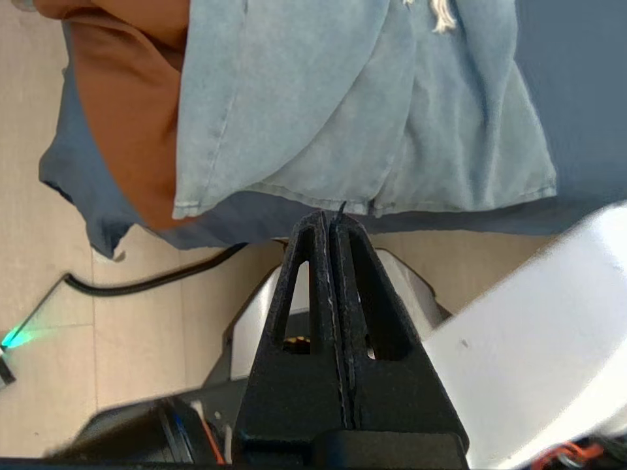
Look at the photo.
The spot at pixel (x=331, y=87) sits 48.6 cm from the camera.
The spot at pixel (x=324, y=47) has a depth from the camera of 48.7 cm.
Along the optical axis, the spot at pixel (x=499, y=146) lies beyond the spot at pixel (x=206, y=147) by 15.0 cm.
